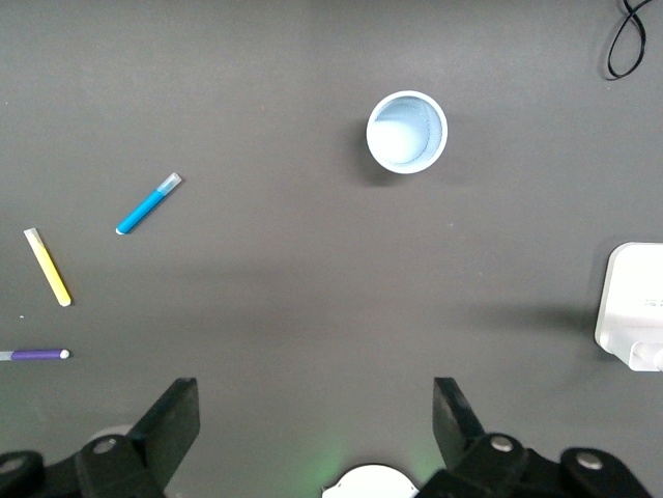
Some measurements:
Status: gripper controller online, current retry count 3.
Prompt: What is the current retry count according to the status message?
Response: The retry count is 3.

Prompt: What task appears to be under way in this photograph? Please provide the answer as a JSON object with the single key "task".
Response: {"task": "possibly picking up the markers and placing them in the cup"}

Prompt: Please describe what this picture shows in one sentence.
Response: The picture shows a grey surface seen from above, with three markers on the left, a round white cup near the top, a white object at the right edge, and black gripper fingers at the bottom.

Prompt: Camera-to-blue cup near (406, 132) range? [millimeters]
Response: ~537 millimetres

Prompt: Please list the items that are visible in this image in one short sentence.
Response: Visible are blue, yellow and purple markers, a white cup, a black cable, white objects at the edges, and black gripper fingers.

